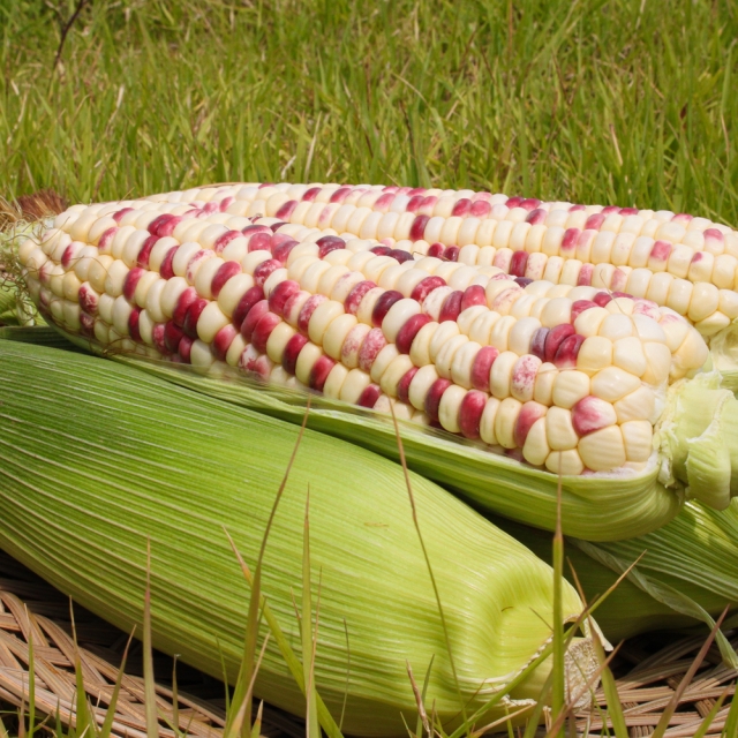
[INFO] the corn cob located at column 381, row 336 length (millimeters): 165
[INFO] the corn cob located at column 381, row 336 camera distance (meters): 0.317
